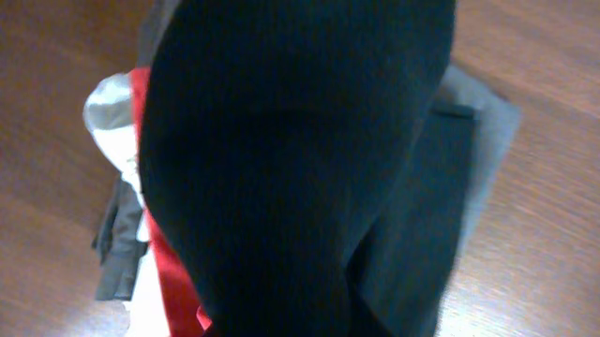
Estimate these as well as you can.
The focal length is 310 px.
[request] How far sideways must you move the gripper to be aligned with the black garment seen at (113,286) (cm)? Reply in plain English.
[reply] To line the gripper up with the black garment seen at (113,286), it needs to move 14.3 cm to the left.
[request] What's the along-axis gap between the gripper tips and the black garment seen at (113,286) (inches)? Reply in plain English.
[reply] Along where the gripper points, the separation between its tips and the black garment seen at (113,286) is 3.8 in.
